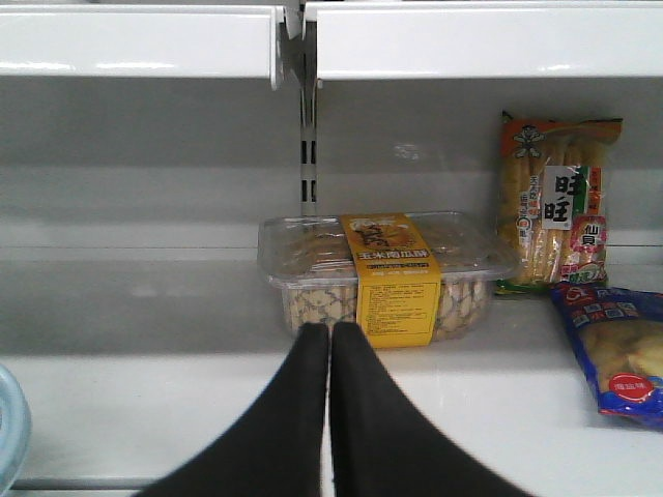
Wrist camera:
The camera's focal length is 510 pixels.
the flat blue packet @ <616, 353> less than 600 mm from the end effector fingertips
Yes.
